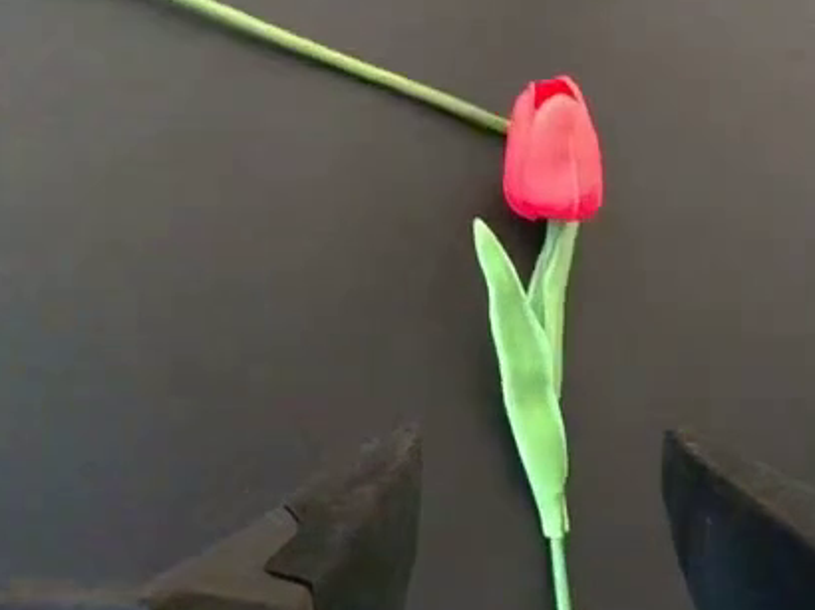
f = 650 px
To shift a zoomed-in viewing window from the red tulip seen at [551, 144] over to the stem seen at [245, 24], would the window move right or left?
left
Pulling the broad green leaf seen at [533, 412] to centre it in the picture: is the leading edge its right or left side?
left
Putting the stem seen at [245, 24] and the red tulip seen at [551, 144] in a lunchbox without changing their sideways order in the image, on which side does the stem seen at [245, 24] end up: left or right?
left
